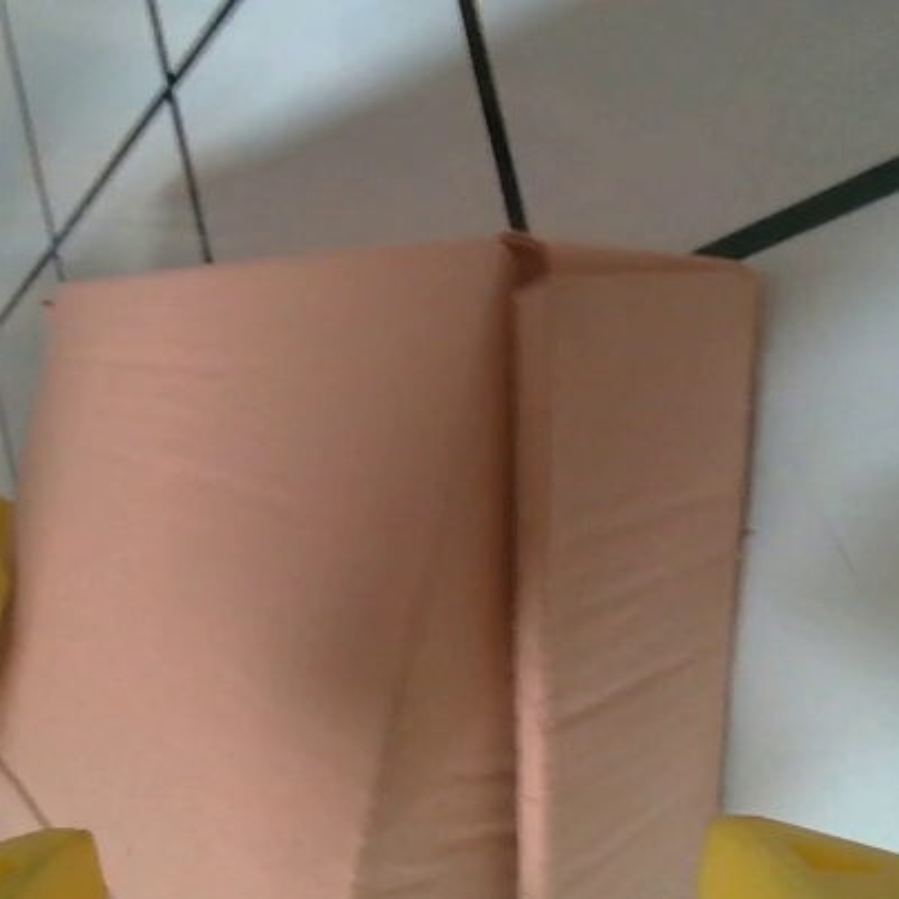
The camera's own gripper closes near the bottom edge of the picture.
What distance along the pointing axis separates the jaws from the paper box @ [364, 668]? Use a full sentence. Counting only the direction the gripper points, the paper box @ [364, 668] is ahead of the jaw tips by 0.6in.
